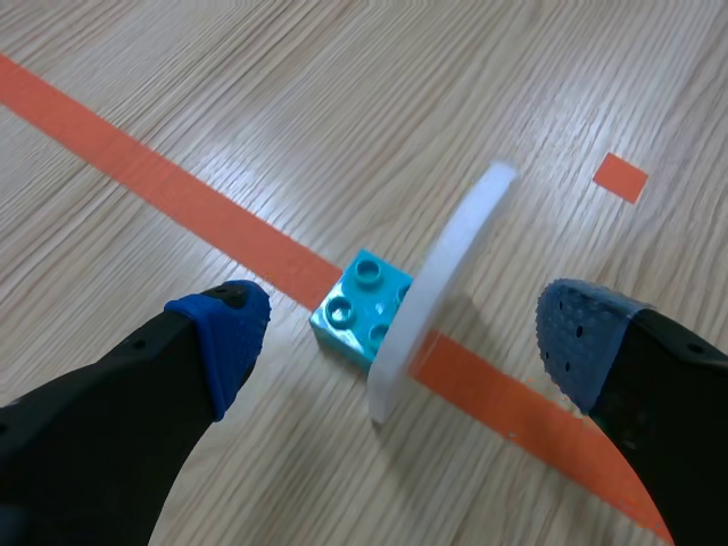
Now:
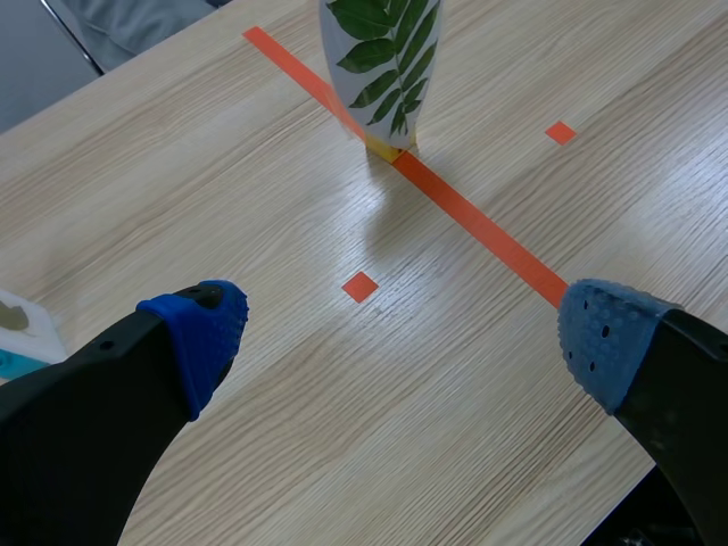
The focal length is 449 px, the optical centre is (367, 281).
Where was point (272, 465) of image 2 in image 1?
out of view
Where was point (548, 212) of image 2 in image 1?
hidden
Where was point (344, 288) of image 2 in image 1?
out of view
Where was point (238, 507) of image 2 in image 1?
out of view
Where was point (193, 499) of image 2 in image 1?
out of view
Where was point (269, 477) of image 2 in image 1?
out of view
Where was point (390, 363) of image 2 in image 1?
out of view
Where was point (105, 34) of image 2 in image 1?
out of view
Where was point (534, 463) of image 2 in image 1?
out of view
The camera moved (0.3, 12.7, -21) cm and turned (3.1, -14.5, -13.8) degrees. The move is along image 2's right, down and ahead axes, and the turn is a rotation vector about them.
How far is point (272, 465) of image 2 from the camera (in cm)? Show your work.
In image 1: out of view, so can't triangulate
Depth by eye ≈ 29.6 cm
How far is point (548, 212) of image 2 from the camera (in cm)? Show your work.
In image 1: hidden, so can't triangulate
Depth by eye ≈ 34.6 cm
